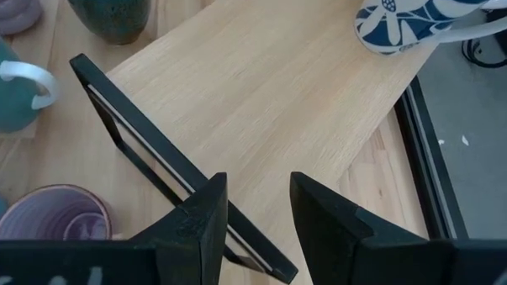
If you want to line up with the pale teal coffee mug at [13, 87], is it a left or a right move? Reply in plain English. -> With respect to the fingers, the pale teal coffee mug at [13, 87] is located on the left.
How far should the end effector advance along its axis to be level with the pale teal coffee mug at [13, 87]? Reply in plain English. -> In the gripper's forward direction, the gap from the tips to the pale teal coffee mug at [13, 87] measures 7 in.
